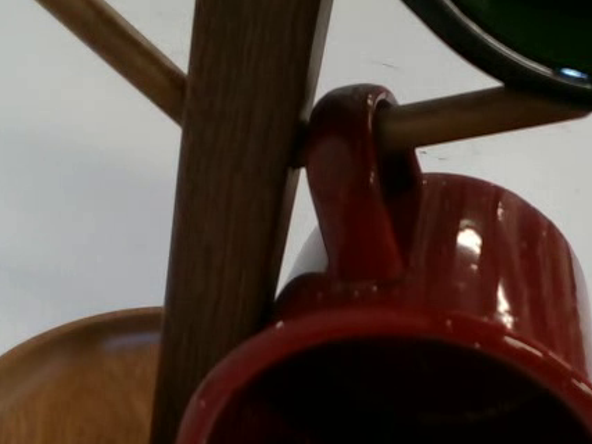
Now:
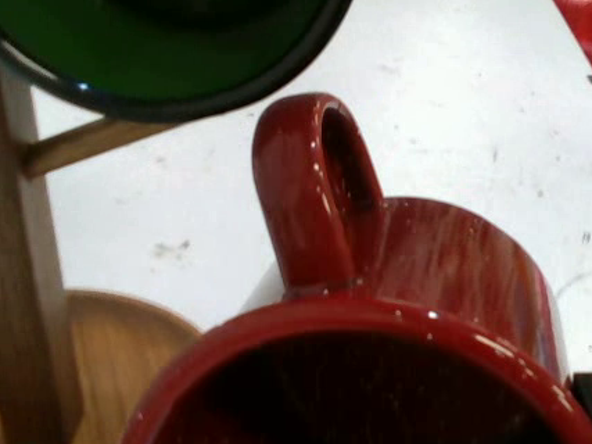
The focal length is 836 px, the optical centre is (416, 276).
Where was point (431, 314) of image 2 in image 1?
moved
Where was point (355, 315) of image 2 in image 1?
moved
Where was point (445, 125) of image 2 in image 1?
out of view
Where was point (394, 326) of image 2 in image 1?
moved
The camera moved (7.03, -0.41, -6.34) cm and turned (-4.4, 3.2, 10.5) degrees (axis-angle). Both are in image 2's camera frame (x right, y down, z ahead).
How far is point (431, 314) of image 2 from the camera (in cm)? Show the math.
Match in image 1: it moved, so can't triangulate
Estimated depth: about 12.7 cm
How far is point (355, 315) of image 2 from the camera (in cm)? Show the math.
Match in image 1: it moved, so can't triangulate
Estimated depth: about 12.6 cm
